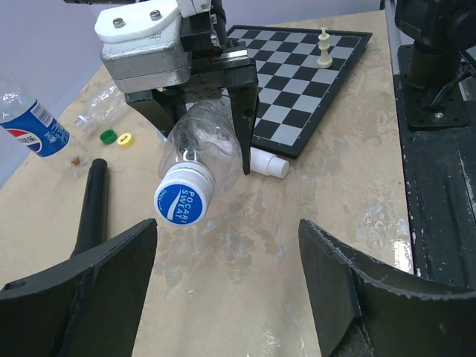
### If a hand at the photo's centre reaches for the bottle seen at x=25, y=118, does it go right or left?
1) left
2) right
1

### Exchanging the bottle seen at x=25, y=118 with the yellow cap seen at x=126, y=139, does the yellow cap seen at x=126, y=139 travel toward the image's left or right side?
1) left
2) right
1

